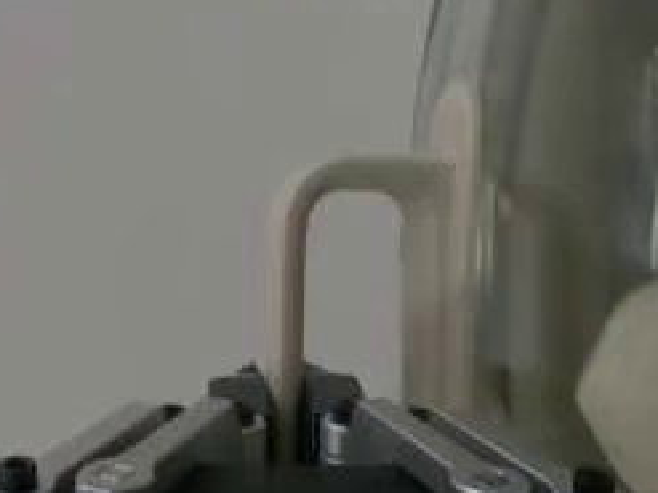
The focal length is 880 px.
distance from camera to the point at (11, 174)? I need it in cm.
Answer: 52.2 centimetres
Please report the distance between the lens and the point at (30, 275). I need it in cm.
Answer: 51.5 centimetres
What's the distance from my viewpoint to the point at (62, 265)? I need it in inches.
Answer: 20.4 inches
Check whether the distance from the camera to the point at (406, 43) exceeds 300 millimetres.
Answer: yes
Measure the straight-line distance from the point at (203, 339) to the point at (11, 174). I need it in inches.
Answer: 6.1 inches
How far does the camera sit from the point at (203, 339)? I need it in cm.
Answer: 51.8 centimetres
